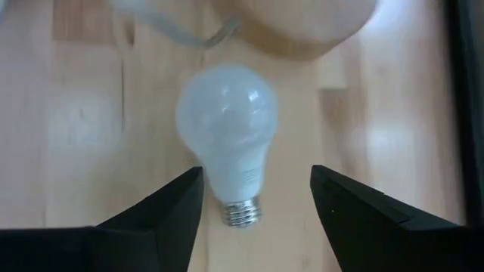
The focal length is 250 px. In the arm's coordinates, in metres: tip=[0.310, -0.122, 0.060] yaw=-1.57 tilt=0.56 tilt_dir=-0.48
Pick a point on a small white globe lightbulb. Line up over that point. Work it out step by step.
Small white globe lightbulb: pixel (228, 131)
Where the gripper would land: (239, 175)
Offset right in the image ~ -0.009 m
Offset up in the image ~ 0.025 m
Image right, in the arm's axes = (cos(yaw), sin(yaw)) = (cos(-1.57), sin(-1.57)) = (0.001, -1.000)
Image up, in the arm's axes = (-sin(yaw), cos(yaw)) = (1.000, 0.001)
Move = offset right * image right + offset up * image up = -0.009 * (0.001, -1.000) + 0.025 * (1.000, 0.001) = (0.025, 0.009) m
Target = tip + move = (0.310, -0.122) + (0.025, 0.009) = (0.335, -0.113) m
Distance to move = sqrt(0.025**2 + 0.009**2) = 0.027 m
Lined up to begin with (within 0.02 m)? 0.027 >= 0.02, so no
